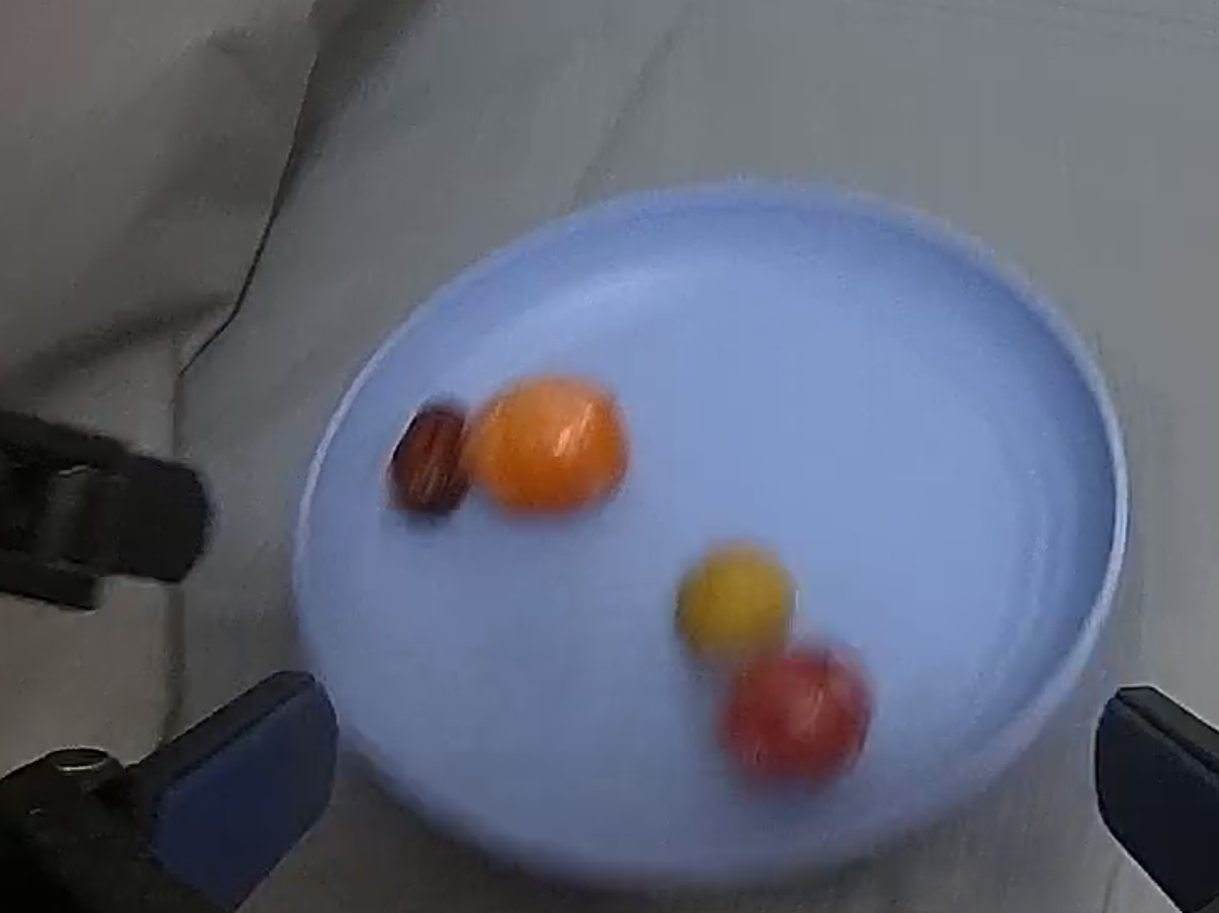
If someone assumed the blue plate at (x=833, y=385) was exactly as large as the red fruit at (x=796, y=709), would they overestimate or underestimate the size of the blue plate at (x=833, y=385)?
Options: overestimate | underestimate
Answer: underestimate
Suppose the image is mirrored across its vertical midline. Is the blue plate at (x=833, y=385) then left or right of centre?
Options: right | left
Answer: left
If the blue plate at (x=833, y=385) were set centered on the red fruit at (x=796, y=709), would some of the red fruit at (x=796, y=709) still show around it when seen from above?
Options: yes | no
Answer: no
